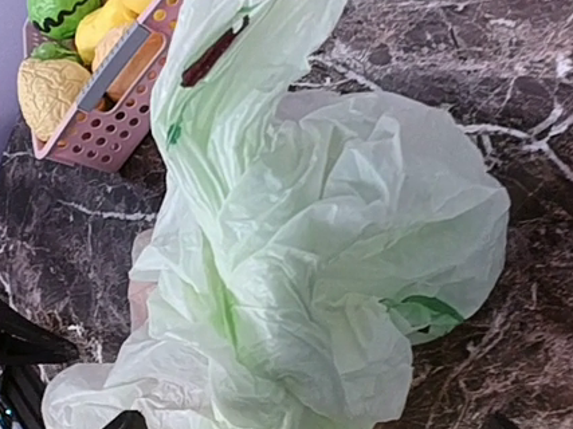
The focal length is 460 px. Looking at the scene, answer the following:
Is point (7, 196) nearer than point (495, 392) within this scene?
No

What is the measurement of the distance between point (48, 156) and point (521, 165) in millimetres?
338

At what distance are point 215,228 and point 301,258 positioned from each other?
0.02 m

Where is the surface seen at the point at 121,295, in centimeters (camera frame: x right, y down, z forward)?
(-13.9, 6.8, 36.5)

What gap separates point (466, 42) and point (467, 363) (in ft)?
0.59

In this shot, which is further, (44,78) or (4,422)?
(4,422)

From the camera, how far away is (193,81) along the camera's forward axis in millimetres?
111

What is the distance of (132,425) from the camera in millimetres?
90

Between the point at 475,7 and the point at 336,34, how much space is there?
9.8cm

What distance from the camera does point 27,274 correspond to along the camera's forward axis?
48.0 cm

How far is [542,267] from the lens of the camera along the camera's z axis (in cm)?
19.5

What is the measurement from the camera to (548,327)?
0.613 feet

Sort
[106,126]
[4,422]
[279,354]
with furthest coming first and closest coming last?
1. [4,422]
2. [106,126]
3. [279,354]

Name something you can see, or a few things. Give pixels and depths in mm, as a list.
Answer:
- knot [283, 382]: 108 mm

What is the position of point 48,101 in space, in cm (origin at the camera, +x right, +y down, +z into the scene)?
(-19.0, -8.9, 32.6)

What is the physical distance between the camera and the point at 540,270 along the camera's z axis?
195 mm

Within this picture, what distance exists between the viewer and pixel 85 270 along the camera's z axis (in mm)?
406

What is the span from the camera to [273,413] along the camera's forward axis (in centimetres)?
10.7
